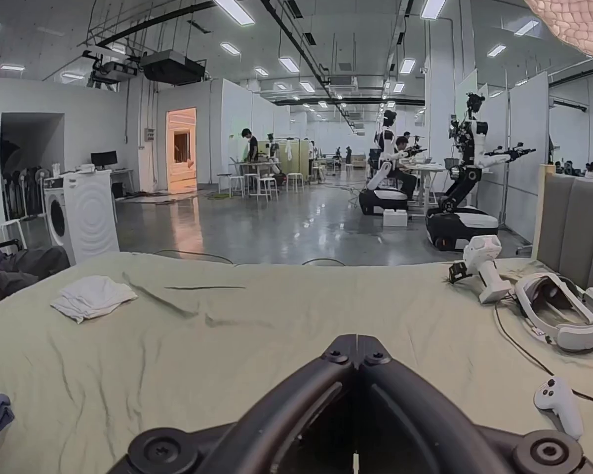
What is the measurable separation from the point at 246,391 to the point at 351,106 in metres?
7.03

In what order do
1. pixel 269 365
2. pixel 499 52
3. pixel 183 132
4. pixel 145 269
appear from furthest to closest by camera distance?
pixel 183 132
pixel 499 52
pixel 145 269
pixel 269 365

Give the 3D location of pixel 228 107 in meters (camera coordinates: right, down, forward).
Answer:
(-1.868, -3.222, 6.619)

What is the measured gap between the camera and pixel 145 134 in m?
6.62

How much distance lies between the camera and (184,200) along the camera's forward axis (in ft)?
18.78

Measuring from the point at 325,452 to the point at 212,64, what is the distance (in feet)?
27.37

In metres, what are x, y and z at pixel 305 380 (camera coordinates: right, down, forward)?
(0.001, 0.045, 0.081)

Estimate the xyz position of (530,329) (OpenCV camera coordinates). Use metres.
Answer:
(0.529, 0.237, 0.474)

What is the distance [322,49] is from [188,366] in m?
8.04

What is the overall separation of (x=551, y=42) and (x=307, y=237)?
7.67m

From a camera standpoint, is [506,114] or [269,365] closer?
[269,365]

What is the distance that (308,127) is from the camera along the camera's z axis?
6.69 meters

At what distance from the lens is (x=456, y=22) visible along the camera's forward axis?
159.70 inches

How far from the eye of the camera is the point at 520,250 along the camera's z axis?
2053 mm

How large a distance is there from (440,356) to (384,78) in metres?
7.24

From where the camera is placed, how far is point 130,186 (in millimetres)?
6636

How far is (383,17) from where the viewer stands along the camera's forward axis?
4951mm

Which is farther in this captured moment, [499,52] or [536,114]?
[499,52]

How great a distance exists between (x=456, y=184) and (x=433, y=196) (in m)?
1.78

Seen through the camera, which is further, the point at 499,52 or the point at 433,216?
the point at 499,52

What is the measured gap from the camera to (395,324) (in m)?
0.61

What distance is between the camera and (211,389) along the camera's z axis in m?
0.46

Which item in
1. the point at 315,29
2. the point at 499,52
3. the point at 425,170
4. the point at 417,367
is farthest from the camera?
the point at 315,29
